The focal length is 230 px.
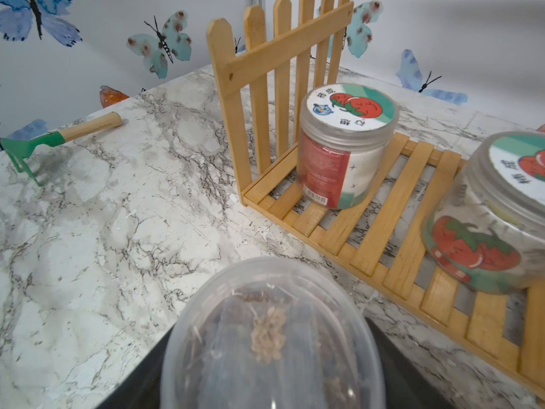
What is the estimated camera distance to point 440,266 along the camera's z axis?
0.200 m

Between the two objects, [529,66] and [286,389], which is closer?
[286,389]

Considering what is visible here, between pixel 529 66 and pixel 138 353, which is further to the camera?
pixel 529 66

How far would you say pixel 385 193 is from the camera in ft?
0.889

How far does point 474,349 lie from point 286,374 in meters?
0.179

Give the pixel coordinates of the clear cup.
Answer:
(270, 336)

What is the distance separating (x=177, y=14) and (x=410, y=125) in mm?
527

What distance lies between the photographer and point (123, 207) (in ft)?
0.909

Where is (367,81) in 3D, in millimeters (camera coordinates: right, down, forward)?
(189, -228, 459)

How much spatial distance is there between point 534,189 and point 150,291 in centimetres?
29.3

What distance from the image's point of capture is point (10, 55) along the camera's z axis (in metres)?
0.358

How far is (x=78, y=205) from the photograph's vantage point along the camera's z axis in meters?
0.280

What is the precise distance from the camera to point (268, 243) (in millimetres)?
243

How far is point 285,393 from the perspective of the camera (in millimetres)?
68

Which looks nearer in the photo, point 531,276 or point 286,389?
point 286,389

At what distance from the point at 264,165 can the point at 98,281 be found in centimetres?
20.5

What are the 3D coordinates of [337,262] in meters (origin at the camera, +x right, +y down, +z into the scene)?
(0.060, 0.050, 0.216)

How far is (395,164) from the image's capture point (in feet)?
0.989
